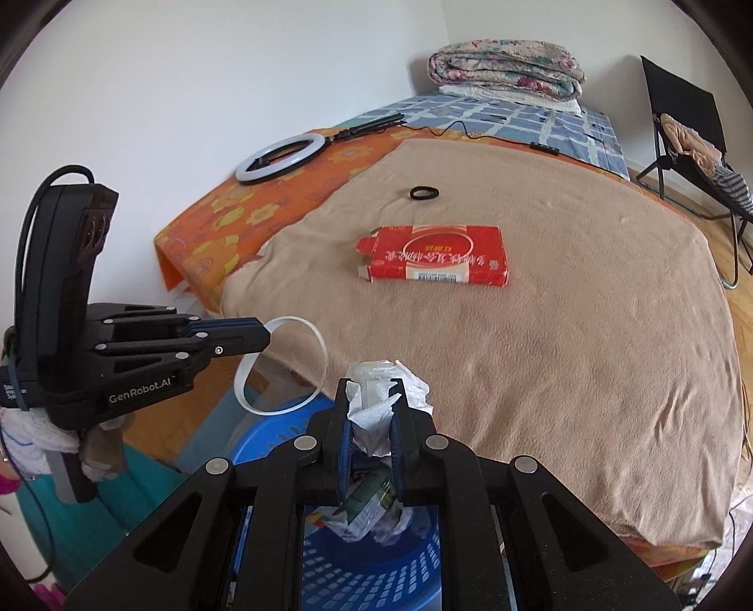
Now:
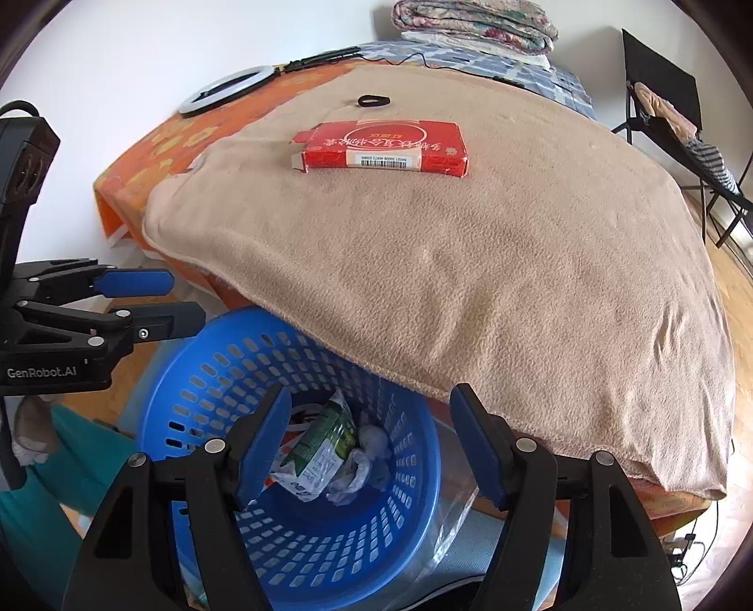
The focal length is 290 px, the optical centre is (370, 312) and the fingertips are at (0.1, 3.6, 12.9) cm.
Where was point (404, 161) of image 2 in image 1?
[455, 277]
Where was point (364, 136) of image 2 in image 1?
[420, 248]
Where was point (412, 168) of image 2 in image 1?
[460, 282]
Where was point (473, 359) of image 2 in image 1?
[498, 452]
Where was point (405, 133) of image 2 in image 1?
[455, 245]
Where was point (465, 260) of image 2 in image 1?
[500, 371]
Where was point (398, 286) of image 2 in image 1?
[447, 396]
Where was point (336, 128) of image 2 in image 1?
[394, 235]
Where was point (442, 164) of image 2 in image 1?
[486, 279]
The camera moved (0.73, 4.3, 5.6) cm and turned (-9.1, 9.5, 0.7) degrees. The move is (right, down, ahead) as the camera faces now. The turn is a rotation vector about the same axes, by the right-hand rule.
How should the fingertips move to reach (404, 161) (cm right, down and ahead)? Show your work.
Same point in image 1: (455, 277)
Lens distortion: too large to triangulate
Estimated depth ≈ 20.1 cm
Right of the camera ≈ 2.6 cm
Down from the camera ≈ -11.7 cm
From the fingertips = (right, down, depth) - fingertips = (2.6, -11.7, 20.1) - (0.1, 3.6, 12.9) = (2.5, -15.3, 7.2) cm
If I closed now, would that point be between the fingertips? no
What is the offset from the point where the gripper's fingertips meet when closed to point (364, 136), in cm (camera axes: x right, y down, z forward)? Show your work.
Same point in image 1: (420, 248)
Lens distortion: too large to triangulate
Estimated depth ≈ 21.3 cm
Right of the camera ≈ -0.5 cm
Down from the camera ≈ -15.0 cm
From the fingertips = (right, down, depth) - fingertips = (-0.5, -15.0, 21.3) - (0.1, 3.6, 12.9) = (-0.6, -18.6, 8.4) cm
If I closed now, would that point be between the fingertips? no
